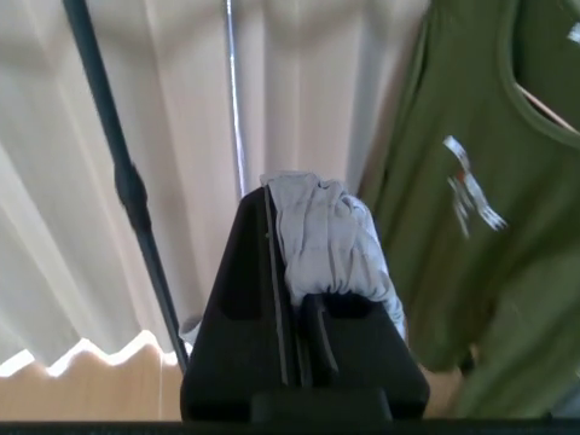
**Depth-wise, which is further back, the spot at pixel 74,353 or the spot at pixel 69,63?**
The spot at pixel 74,353

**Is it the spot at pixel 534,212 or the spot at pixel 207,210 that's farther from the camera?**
The spot at pixel 207,210

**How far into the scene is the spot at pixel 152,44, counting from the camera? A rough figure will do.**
58 centimetres

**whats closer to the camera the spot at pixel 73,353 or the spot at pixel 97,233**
The spot at pixel 97,233

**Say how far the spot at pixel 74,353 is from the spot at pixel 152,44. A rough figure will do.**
98 centimetres

